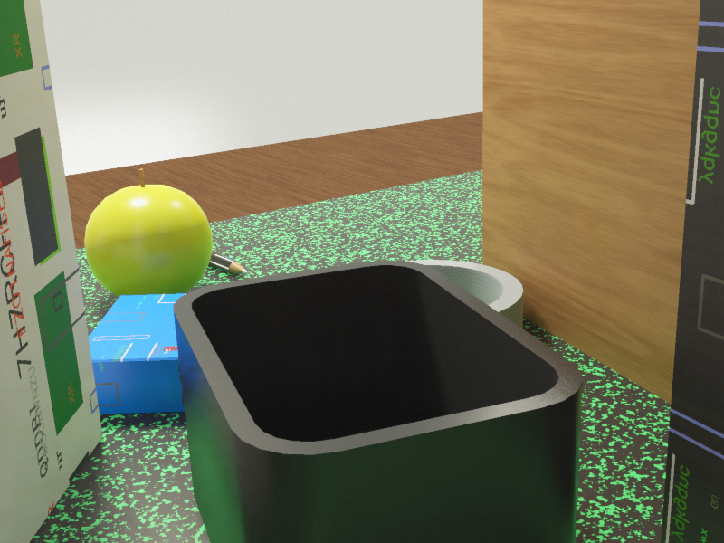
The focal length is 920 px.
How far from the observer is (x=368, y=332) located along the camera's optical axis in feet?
1.177

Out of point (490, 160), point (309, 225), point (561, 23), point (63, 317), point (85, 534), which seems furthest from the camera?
point (309, 225)

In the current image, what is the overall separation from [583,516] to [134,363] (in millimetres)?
194

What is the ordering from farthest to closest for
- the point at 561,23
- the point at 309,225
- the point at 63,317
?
the point at 309,225
the point at 561,23
the point at 63,317

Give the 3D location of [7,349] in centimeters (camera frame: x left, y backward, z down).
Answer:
(11.4, -29.7, 2.5)

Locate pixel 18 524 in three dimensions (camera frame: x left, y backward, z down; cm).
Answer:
(11.3, -30.3, 8.3)

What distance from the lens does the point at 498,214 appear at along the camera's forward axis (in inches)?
19.61

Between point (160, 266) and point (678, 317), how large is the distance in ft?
1.013

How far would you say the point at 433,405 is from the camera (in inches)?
13.72

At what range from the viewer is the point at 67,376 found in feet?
1.131

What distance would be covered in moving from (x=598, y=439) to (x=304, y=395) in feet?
0.384

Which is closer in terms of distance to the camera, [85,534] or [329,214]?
[85,534]

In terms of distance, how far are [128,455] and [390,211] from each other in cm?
38.2

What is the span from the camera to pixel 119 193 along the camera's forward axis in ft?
1.698

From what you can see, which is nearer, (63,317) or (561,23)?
(63,317)

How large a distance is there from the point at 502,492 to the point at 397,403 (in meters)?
0.132

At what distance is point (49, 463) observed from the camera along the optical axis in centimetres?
32.8

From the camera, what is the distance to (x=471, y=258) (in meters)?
0.590

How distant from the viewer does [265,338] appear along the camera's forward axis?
344 millimetres

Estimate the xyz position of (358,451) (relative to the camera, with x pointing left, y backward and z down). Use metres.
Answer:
(0.001, -0.220, 0.043)

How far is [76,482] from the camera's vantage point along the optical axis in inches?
13.69

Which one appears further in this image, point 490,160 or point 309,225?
point 309,225
